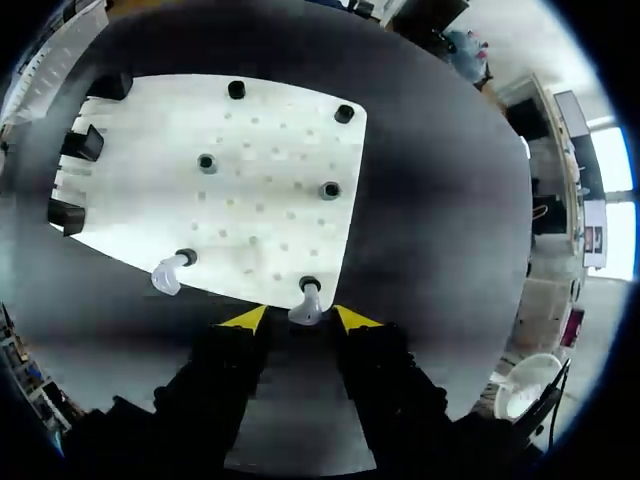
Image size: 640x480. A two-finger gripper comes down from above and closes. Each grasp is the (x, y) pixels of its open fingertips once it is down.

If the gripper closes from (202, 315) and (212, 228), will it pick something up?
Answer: No

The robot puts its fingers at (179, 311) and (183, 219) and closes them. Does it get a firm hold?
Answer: Yes

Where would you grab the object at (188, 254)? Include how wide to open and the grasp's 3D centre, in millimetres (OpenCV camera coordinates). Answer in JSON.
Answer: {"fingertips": [[155, 259], [208, 273]], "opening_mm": 39, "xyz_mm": [-79, 21, 113]}

